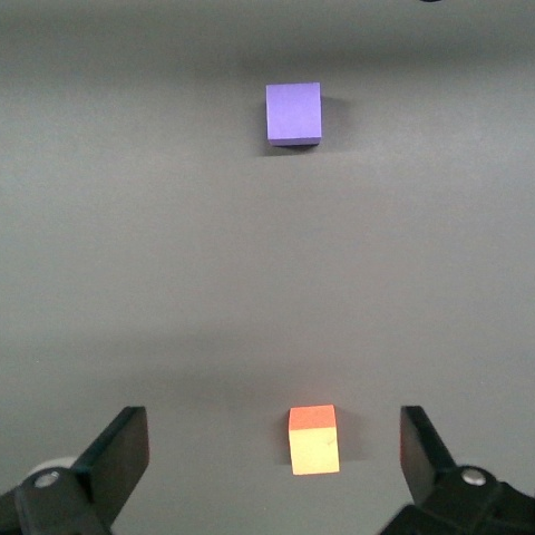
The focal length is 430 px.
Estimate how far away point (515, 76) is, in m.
0.53
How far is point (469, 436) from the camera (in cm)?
59.5
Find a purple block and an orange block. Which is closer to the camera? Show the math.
Purple block: pixel (292, 103), depth ≈ 48.8 cm
Orange block: pixel (311, 424), depth ≈ 55.0 cm
Comparison: 48.8 < 55.0
Answer: purple block
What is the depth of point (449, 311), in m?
0.57
